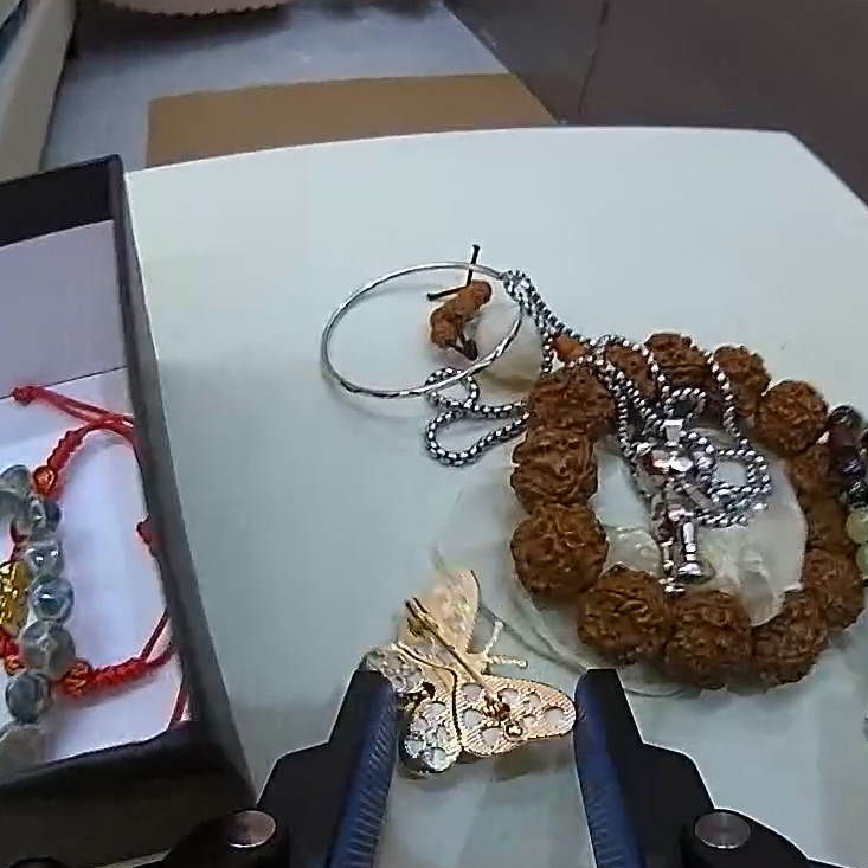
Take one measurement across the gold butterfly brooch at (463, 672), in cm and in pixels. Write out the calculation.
Physical size ~ 3.4 cm
Edges: (431, 587), (496, 756)
Apparent size = sqrt((496 - 431)**2 + (756 - 587)**2) = 181 px
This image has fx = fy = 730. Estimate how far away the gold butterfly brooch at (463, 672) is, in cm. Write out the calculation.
Distance from the camera = focal length * physical size / apparent size = 730 * 3.4 / 181 = 13.7 cm
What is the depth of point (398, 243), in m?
0.197
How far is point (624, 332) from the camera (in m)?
0.190
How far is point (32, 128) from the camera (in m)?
0.684
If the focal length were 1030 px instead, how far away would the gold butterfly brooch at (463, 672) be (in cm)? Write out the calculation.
Distance from the camera = focal length * physical size / apparent size = 1030 * 3.4 / 181 = 19.3 cm
